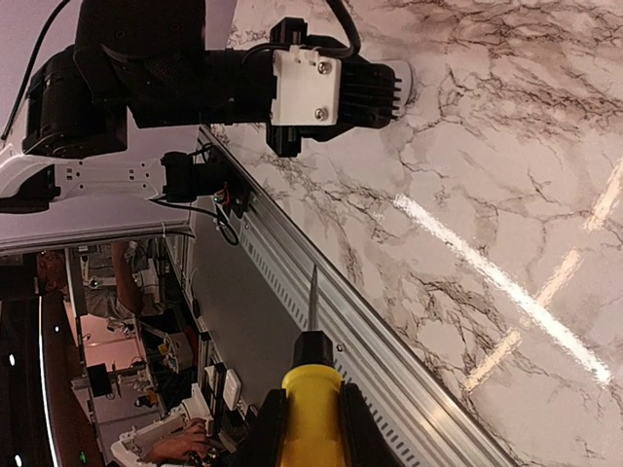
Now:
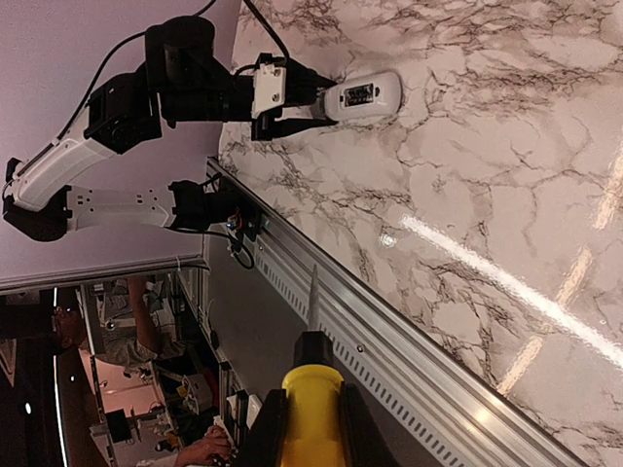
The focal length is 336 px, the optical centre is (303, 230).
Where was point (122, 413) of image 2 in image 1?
[103, 368]
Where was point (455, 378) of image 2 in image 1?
[432, 395]
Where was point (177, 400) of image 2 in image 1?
[158, 357]
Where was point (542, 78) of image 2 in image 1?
[576, 102]
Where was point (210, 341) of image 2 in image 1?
[192, 309]
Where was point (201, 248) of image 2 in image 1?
[188, 215]
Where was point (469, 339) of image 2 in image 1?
[452, 361]
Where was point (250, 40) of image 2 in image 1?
[253, 5]
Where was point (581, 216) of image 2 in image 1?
[591, 263]
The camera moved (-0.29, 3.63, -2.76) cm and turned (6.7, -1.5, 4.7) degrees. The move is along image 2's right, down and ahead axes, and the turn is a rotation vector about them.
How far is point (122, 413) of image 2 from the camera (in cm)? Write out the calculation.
Same point in image 1: (103, 368)
Lens distortion: too large to triangulate
Depth by eye ≈ 277.2 cm
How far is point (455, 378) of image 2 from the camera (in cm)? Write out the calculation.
Same point in image 1: (432, 395)
Lens distortion: too large to triangulate
Depth by eye ≈ 29.6 cm
